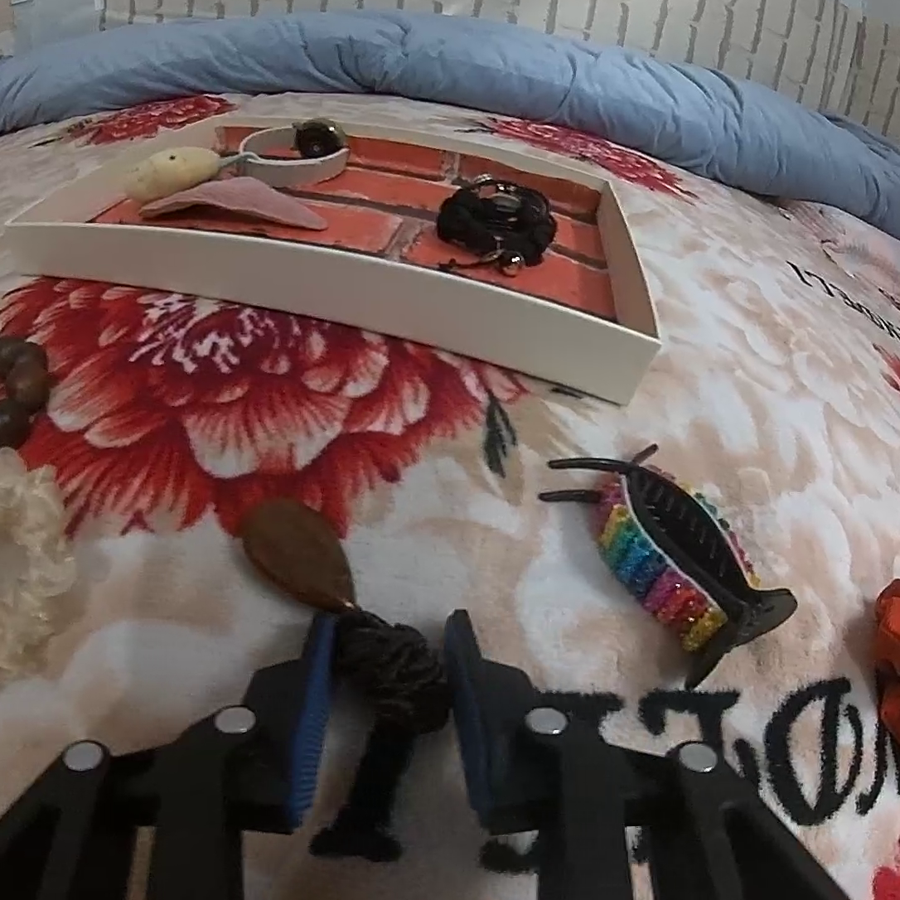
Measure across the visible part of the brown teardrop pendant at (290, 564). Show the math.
Physical size ≈ 2.4 cm
Endpoints: (263, 581), (338, 536)
Apparent size = √((338 − 263)² + (581 − 536)²) = 87 px
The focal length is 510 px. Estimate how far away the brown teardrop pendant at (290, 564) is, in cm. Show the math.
Distance from the camera = focal length × physical size / apparent size = 510 × 2.4 / 87 = 14.1 cm
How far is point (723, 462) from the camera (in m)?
0.176
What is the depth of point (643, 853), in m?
0.091
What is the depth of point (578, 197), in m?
0.325
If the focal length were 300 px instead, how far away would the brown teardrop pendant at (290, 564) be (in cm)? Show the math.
Distance from the camera = focal length × physical size / apparent size = 300 × 2.4 / 87 = 8.3 cm
